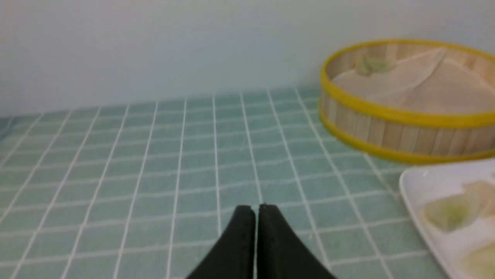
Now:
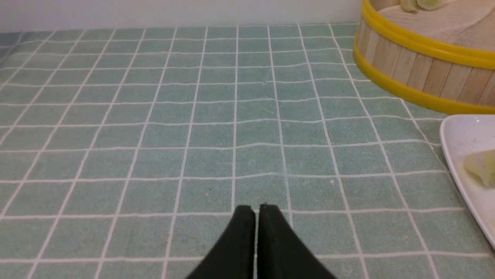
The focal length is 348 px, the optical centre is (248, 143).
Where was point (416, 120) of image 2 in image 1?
[380, 172]
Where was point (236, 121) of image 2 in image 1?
[218, 187]
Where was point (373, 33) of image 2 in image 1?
[332, 101]
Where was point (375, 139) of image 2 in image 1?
[344, 194]
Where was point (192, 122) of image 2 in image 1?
[178, 191]
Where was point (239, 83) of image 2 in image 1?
[218, 150]
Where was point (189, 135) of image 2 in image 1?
[175, 204]
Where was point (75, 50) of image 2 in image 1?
[64, 130]
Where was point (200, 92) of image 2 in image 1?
[183, 162]
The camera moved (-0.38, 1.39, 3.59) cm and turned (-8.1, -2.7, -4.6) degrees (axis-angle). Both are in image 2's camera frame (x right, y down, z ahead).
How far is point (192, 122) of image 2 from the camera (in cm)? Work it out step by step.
In image 1: (178, 191)
Lens distortion: small
Corrected for the turn = (178, 191) rotated by (8.1, 2.7, 4.6) degrees = (194, 136)
Parallax in y = 136 - 122 = 14 px
Pixels from centre = 136 - 143 = -7 px
Depth = (focal length * move down - pixels from centre * move ahead) / parallax = (348 * 1.39 - (-7) * 3.59) / 14 = (483.72 - (-25.13)) / 14 = 508.85 / 14 = 36.3 cm
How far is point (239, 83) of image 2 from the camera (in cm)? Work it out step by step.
In image 1: (218, 150)
Lens distortion: small
Corrected for the turn = (218, 150) rotated by (8.1, 2.7, 4.6) degrees = (236, 99)
Parallax in y = 99 - 83 = 16 px
Pixels from centre = 99 - 143 = -44 px
Depth = (focal length * move down - pixels from centre * move ahead) / parallax = (348 * 1.39 - (-44) * 3.59) / 16 = (483.72 - (-157.96)) / 16 = 641.68 / 16 = 40.1 cm
